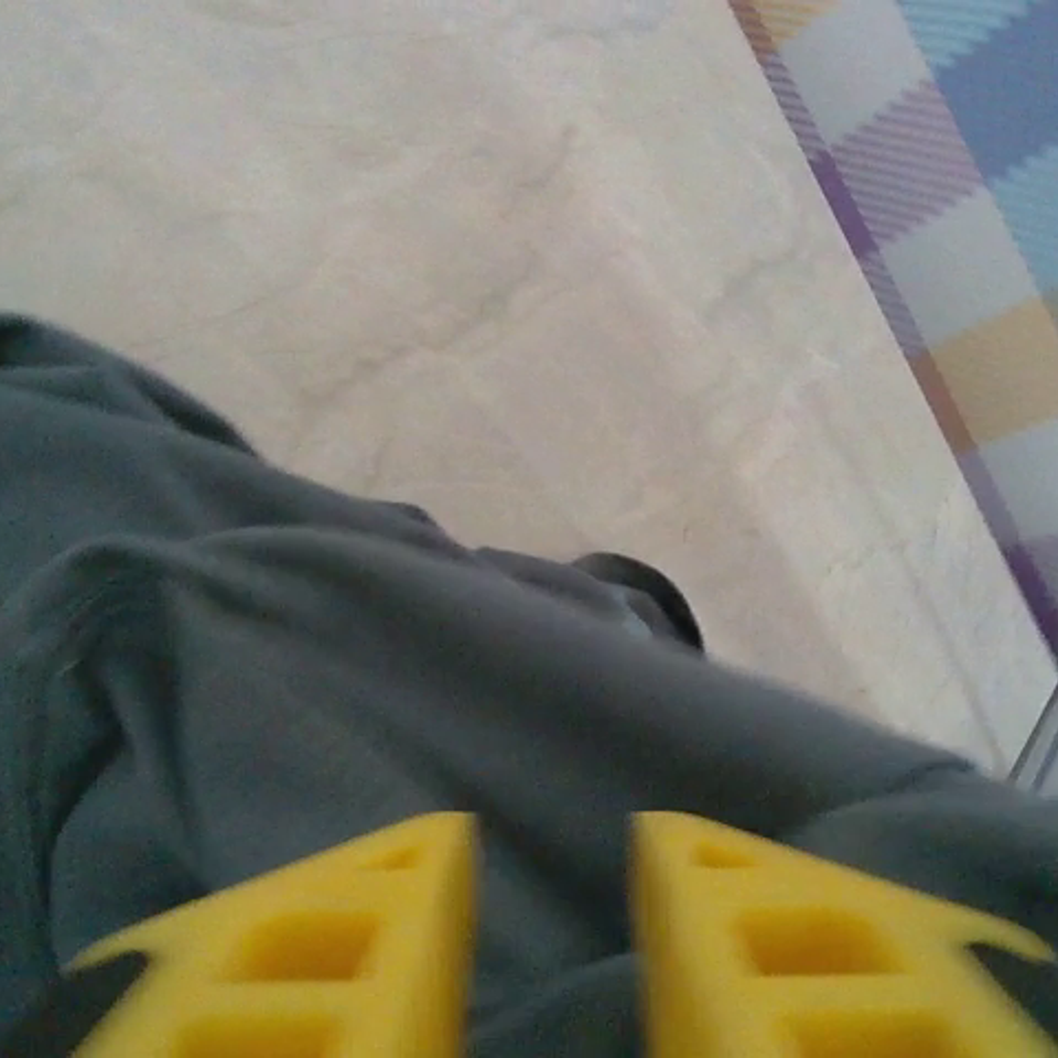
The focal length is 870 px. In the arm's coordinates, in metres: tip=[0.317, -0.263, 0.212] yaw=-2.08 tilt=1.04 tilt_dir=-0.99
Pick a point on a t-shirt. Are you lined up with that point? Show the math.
T-shirt: at (252, 684)
Spot straight below the gripper: (116, 897)
Error right in the image ≈ -0.001 m
Error up in the image ≈ 0.039 m
Image right, in the arm's axes = (cos(yaw), sin(yaw)) = (cos(-2.08), sin(-2.08)) = (-0.487, -0.873)
Image up, in the arm's axes = (-sin(yaw), cos(yaw)) = (0.873, -0.487)
Move = error right · image right + error up · image up = -0.001 · (-0.487, -0.873) + 0.039 · (0.873, -0.487) = (0.035, -0.018) m
Goal = tip + move = (0.317, -0.263) + (0.035, -0.018) = (0.352, -0.281) m
Length of the move = √(0.035² + (-0.018)²) = 0.039 m
Lined up (within 0.02 m)? 0.039 ≥ 0.02, so no
